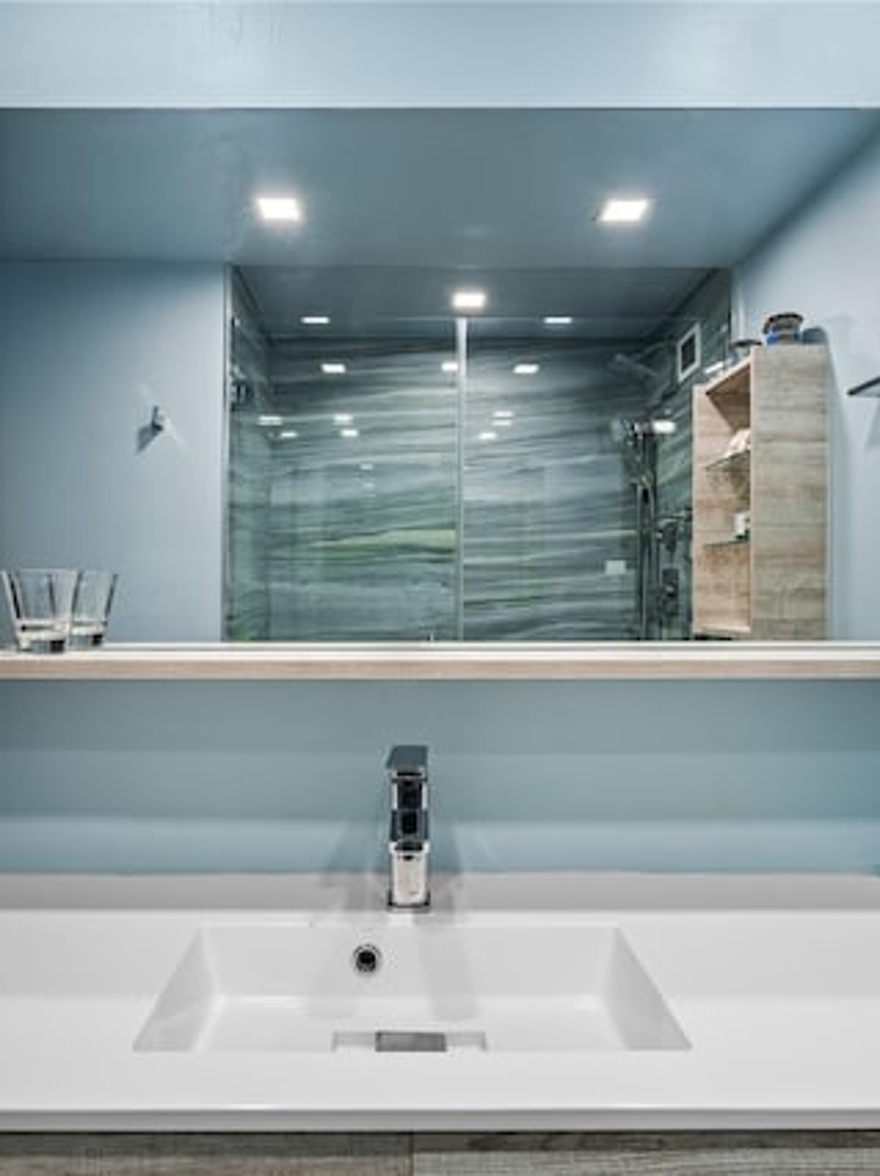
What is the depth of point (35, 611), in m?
1.176
